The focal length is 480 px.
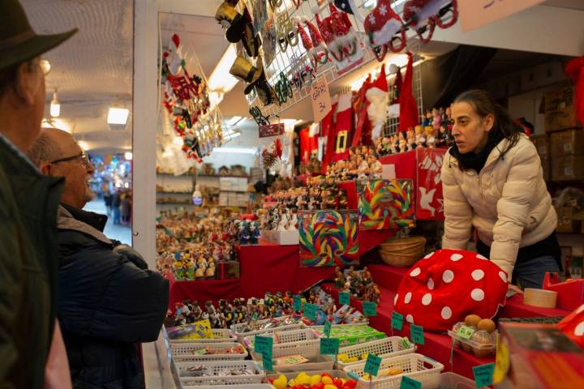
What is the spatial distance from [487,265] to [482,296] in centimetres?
15

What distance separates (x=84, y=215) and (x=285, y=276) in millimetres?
1842

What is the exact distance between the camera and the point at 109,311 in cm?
142

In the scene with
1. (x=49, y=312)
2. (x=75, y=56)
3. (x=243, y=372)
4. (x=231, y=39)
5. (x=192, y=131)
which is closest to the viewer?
(x=49, y=312)

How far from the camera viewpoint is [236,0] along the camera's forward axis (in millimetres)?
2516

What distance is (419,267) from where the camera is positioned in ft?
7.97

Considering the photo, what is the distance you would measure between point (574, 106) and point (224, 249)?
3.64m

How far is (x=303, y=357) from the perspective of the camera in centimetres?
236

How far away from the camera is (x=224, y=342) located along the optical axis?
2.49 m

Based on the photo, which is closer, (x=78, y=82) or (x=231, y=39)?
(x=231, y=39)

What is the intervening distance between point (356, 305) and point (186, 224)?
4.56m

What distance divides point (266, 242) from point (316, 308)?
826mm

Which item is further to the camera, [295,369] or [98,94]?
[98,94]

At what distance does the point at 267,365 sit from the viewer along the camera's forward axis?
2068 millimetres

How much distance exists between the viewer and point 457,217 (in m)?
2.76

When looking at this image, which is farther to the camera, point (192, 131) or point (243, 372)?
point (192, 131)

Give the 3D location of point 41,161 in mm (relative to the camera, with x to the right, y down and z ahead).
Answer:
(-854, -112, 1648)

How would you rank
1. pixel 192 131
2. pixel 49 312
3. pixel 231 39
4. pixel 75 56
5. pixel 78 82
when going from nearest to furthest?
pixel 49 312, pixel 231 39, pixel 75 56, pixel 78 82, pixel 192 131

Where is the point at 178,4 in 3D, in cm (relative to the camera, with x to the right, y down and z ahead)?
(-68, -114, 289)

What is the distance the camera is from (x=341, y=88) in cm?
638

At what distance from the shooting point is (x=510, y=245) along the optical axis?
235cm

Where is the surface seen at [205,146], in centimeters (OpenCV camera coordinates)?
(-98, -55, 548)

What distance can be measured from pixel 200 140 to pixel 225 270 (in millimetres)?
2760
